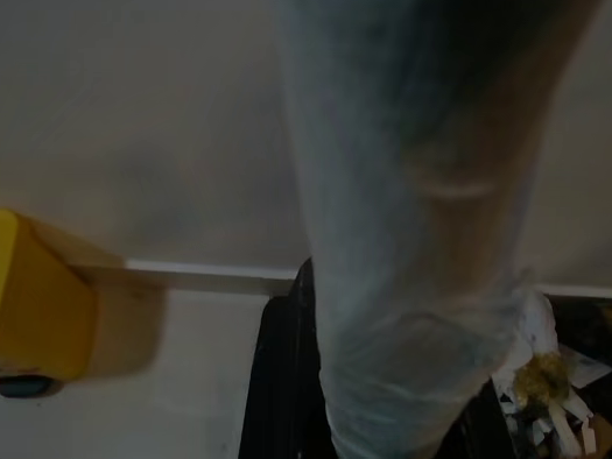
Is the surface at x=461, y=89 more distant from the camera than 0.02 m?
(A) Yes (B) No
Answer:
A
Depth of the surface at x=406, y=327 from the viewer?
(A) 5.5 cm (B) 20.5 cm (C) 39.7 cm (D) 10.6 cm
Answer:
A
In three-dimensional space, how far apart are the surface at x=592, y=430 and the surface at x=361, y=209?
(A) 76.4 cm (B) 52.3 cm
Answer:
A
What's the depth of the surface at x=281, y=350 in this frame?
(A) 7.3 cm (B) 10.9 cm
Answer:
A
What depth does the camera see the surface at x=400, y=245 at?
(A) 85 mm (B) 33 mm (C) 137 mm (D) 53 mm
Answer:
D
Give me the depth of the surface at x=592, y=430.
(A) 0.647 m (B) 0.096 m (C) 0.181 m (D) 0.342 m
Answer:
A
